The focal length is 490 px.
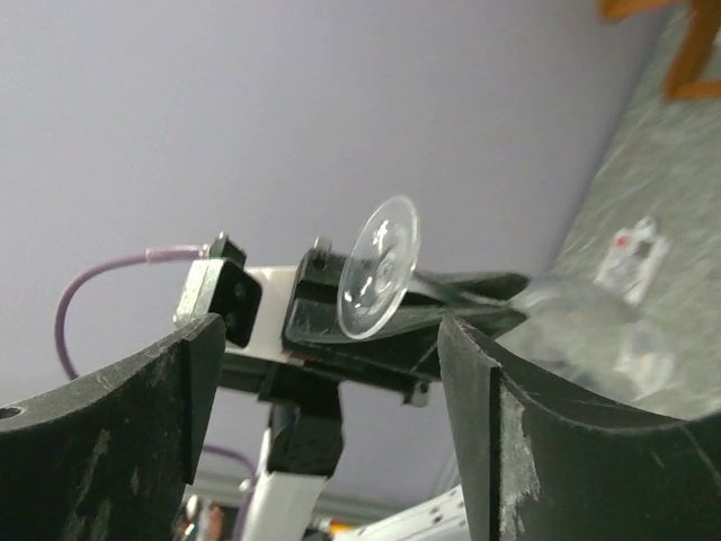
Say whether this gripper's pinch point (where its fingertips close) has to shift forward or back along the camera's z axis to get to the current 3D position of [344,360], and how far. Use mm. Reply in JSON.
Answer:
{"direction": "forward", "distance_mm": 128}

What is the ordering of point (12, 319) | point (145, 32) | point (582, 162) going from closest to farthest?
point (145, 32) < point (12, 319) < point (582, 162)

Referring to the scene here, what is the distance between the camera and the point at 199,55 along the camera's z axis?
0.603 meters

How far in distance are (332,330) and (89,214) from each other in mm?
502

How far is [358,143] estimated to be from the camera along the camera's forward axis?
671 millimetres

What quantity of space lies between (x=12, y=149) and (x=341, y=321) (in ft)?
1.850

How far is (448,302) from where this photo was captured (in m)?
0.247

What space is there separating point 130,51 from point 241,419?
532 millimetres

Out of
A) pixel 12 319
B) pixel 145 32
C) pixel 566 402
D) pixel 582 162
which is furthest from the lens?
pixel 582 162

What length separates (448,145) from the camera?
0.699 meters

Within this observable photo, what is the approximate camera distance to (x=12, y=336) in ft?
2.087

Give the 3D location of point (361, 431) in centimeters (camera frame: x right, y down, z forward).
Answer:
(0.0, 26.2, 80.0)

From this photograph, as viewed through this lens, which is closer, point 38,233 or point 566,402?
point 566,402

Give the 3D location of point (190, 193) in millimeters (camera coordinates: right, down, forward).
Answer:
(-225, -102, 642)

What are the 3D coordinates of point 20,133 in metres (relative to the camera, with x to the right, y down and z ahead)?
(-0.417, -0.168, 0.583)

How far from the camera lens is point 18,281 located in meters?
0.622

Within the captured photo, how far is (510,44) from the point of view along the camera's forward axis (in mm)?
680

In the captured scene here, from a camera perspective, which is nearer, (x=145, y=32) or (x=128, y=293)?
(x=145, y=32)

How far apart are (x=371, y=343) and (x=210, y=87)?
1.573 feet

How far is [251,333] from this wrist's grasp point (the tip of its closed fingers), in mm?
143

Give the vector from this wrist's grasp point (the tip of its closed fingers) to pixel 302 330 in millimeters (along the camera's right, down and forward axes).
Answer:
(-22, 14, 114)

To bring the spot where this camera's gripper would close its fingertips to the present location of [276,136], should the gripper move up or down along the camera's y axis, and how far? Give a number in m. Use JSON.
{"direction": "up", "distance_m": 0.195}

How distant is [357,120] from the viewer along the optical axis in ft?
2.175

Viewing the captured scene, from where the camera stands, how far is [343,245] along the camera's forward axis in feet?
2.302

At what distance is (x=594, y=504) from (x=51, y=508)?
69mm

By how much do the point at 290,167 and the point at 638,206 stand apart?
46.5cm
